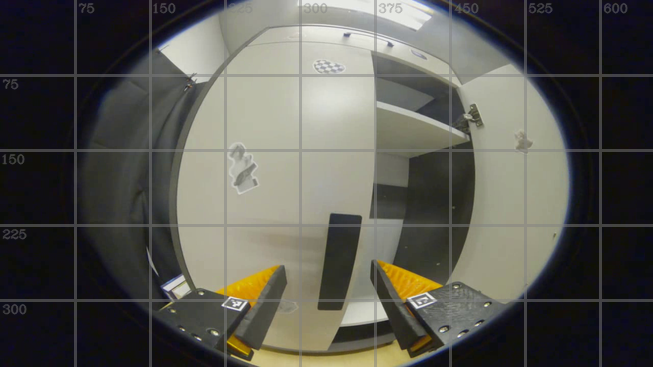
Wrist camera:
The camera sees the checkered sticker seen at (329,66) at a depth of 18.7 cm.
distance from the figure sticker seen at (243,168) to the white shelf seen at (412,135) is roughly 33.8 cm
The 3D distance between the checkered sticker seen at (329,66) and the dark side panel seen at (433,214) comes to 43.2 cm.
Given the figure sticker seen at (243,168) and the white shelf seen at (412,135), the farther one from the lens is the white shelf.
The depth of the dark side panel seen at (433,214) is 34.8 cm.
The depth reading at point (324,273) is 14.0 cm.
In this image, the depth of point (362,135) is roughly 18.5 cm.
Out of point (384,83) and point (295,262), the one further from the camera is point (384,83).
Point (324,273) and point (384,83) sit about 45.1 cm from each other.
